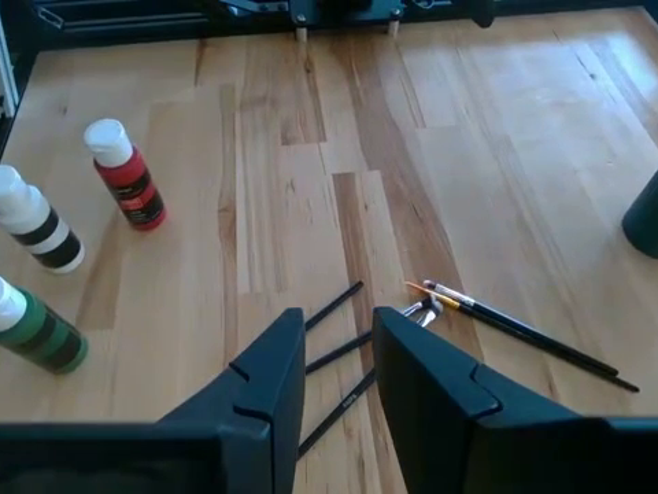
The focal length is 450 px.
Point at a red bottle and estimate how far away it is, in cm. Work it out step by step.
Position in the image: (119, 163)
Edge pixels: (105, 184), (144, 164)
Apparent size = √((144 − 105)² + (184 − 164)²) = 44 px
Real size ≈ 3.2 cm
Depth = focal length × real size ÷ apparent size = 450 × 3.2 ÷ 44 = 32.7 cm
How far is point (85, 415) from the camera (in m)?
0.301
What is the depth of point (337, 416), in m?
0.296
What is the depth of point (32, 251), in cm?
32.8
